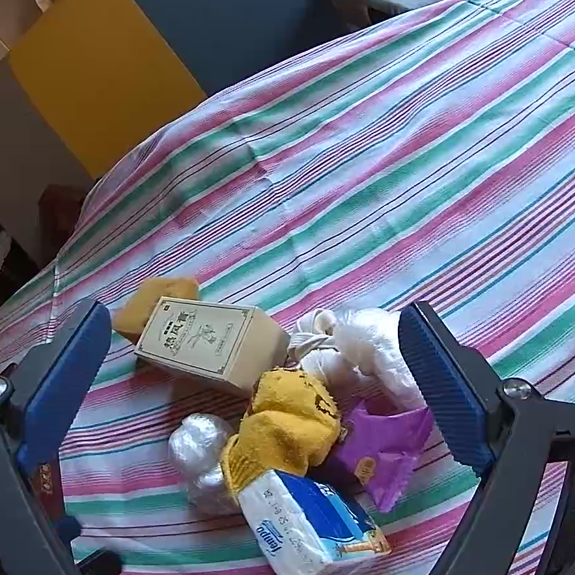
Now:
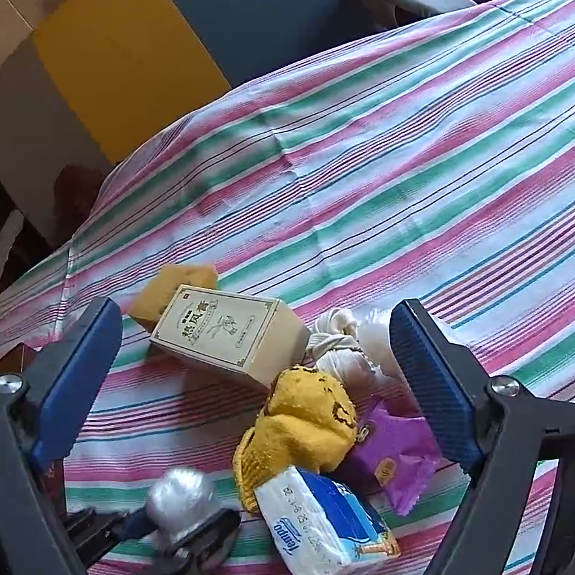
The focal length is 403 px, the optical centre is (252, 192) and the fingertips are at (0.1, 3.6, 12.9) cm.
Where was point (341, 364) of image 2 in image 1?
[326, 364]
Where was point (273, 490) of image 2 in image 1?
[254, 494]
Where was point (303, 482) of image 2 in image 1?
[282, 484]
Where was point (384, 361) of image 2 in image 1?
[362, 362]
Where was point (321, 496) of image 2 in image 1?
[301, 497]
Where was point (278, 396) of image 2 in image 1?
[261, 394]
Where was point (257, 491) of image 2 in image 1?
[240, 494]
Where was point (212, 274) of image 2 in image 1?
[192, 285]
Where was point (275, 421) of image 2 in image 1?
[261, 416]
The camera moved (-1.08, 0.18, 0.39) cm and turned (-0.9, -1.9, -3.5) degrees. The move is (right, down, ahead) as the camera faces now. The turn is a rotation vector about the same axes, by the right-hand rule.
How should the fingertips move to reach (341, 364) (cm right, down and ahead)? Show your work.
Match in image 1: (326, 364)
Lens distortion: too large to triangulate
Depth by eye ≈ 20.8 cm
Right of the camera ≈ 5.0 cm
Down from the camera ≈ 9.7 cm
From the fingertips = (right, down, depth) - fingertips = (5.0, 9.7, 20.8) - (0.1, 3.6, 12.9) = (4.9, 6.1, 7.9) cm
Would the fingertips close on that exact spot? no
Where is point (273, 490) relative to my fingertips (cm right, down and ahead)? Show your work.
Match in image 1: (254, 494)
Lens distortion: too large to triangulate
Depth by eye ≈ 12.8 cm
Right of the camera ≈ 0.8 cm
Down from the camera ≈ 11.9 cm
From the fingertips = (right, down, depth) - fingertips = (0.8, 11.9, 12.8) - (0.1, 3.6, 12.9) = (0.7, 8.3, -0.1) cm
Would the fingertips close on that exact spot? no
